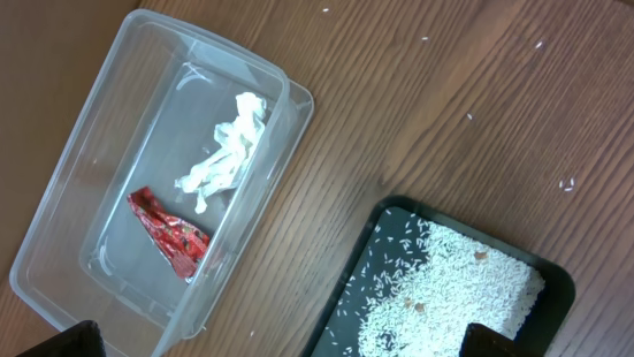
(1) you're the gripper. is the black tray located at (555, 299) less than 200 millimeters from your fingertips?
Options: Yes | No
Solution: No
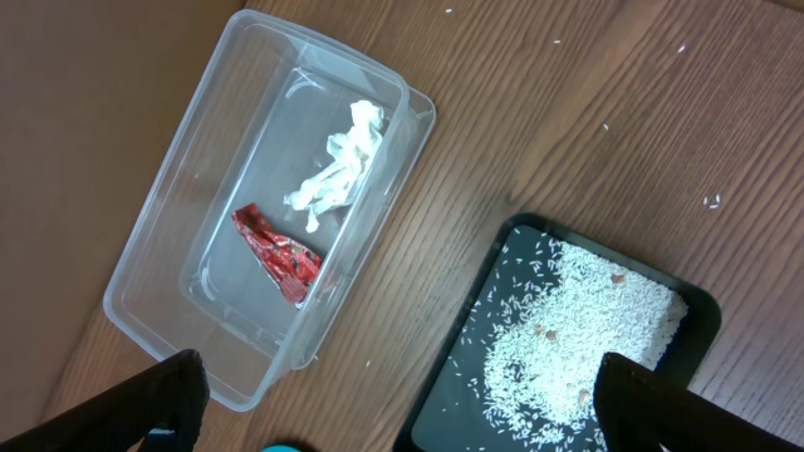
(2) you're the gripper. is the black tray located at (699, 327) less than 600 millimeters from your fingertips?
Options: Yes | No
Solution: Yes
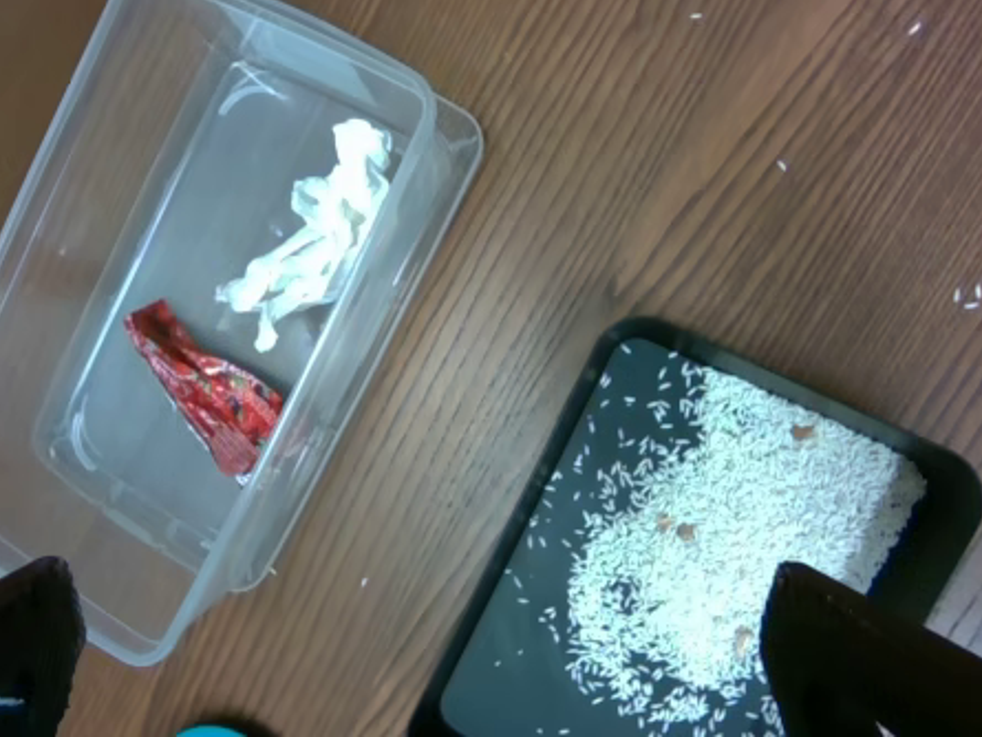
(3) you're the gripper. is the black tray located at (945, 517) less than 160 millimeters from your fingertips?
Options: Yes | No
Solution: No
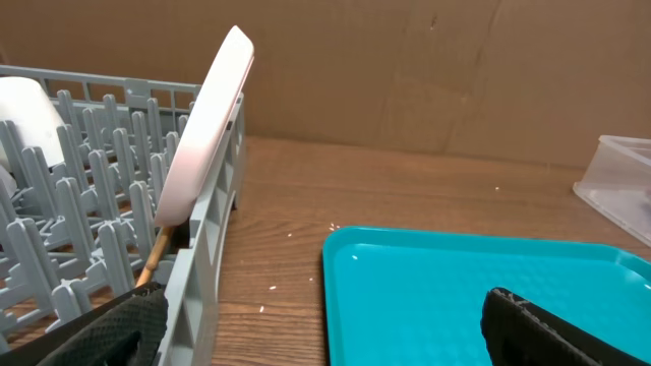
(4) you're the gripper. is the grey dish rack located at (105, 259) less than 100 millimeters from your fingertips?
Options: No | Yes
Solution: No
